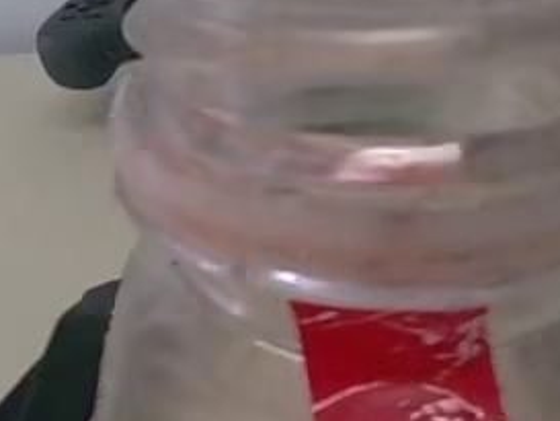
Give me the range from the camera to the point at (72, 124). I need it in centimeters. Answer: 42.0
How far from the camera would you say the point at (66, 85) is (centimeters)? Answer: 39.7
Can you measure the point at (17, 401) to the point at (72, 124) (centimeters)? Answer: 36.4
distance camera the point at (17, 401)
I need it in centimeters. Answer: 7.1
